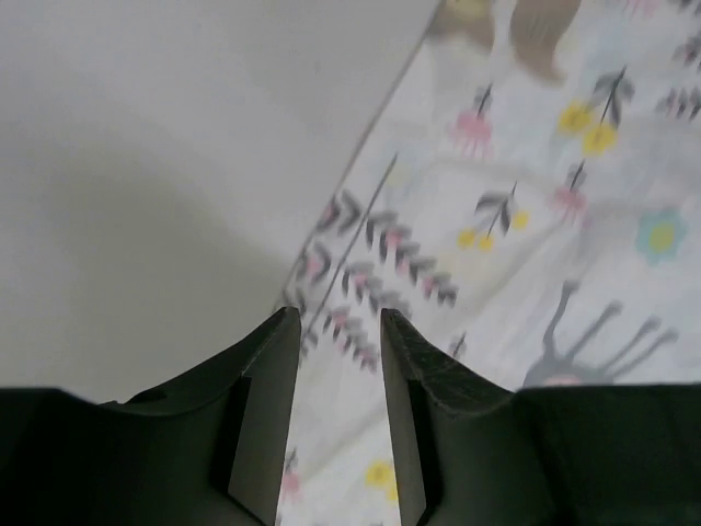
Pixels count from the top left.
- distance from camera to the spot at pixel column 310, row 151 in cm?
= 19.4
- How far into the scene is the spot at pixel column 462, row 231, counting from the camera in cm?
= 20.4
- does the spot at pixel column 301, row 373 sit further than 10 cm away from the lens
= yes
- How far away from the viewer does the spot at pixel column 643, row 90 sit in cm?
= 20.2
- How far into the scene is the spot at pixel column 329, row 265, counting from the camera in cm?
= 20.1
